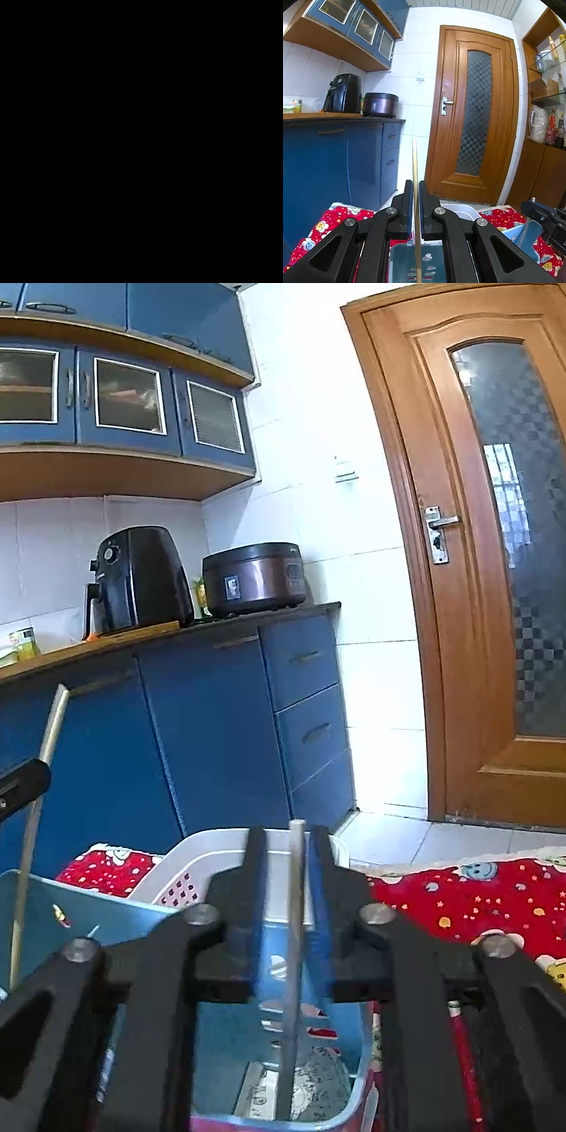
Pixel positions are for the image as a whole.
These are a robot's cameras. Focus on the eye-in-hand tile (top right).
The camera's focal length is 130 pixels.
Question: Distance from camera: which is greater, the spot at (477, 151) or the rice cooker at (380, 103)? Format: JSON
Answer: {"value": "spot at (477, 151)"}

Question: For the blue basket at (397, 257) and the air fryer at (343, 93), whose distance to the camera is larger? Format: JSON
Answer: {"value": "air fryer"}

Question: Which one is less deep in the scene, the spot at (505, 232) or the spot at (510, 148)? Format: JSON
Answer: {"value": "spot at (505, 232)"}

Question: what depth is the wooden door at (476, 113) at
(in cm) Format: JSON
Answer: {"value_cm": 119}

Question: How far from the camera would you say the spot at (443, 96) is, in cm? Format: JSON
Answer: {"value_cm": 122}

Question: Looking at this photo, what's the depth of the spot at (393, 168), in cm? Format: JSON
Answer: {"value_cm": 126}

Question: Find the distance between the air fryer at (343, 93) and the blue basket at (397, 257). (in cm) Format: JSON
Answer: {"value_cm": 86}

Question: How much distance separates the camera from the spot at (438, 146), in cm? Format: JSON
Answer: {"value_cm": 129}

